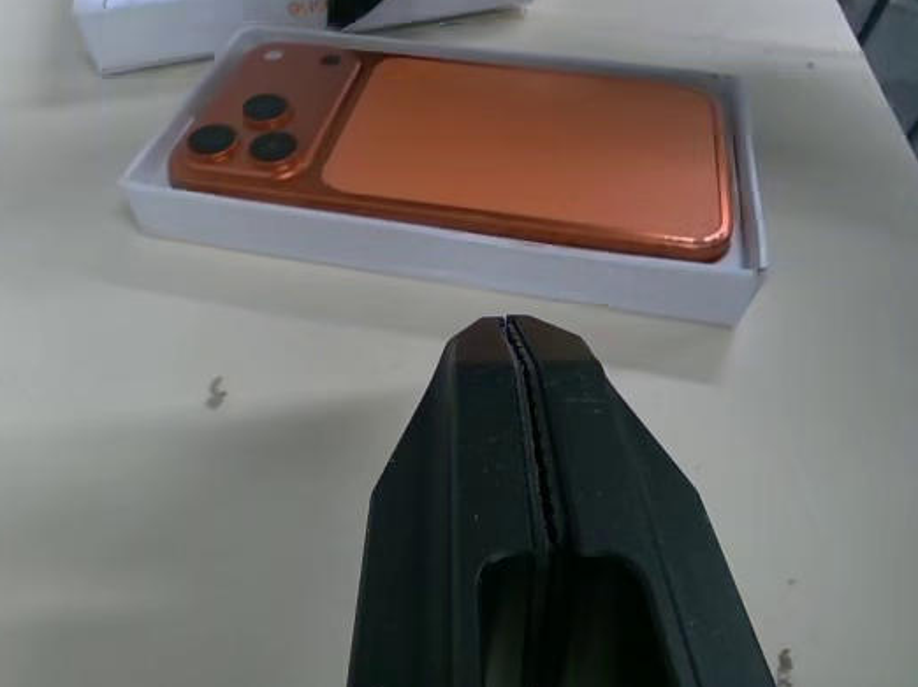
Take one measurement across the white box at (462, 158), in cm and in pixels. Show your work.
Actual size ≈ 18.5 cm
Endpoints: (178, 114), (761, 205)
Size in the image = √((761 - 178)² + (205 - 114)²) = 590 px
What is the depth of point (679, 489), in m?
0.064
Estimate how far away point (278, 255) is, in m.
0.206
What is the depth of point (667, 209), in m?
0.183
